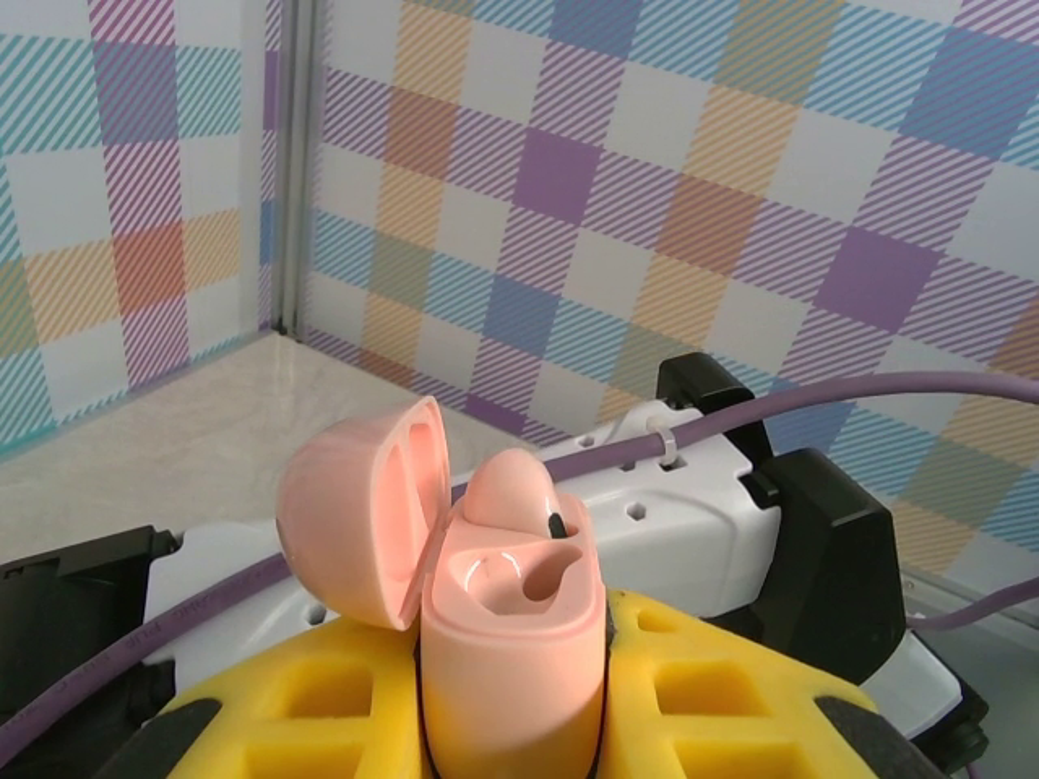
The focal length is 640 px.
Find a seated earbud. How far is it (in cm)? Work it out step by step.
Location: (510, 494)
Endpoints: (470, 481), (556, 497)
Size in the image = sqrt((556 - 470)**2 + (497 - 481)**2) = 87 px
True size ~ 1.2 cm
Depth = focal length * true size / size in the image = 640 * 1.2 / 87 = 8.8 cm
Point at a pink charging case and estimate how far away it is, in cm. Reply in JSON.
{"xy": [377, 542], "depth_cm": 6.4}
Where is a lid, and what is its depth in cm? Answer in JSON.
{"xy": [366, 487], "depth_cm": 6.4}
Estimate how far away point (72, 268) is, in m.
0.60
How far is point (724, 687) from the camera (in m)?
0.07
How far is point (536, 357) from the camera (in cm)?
82.0
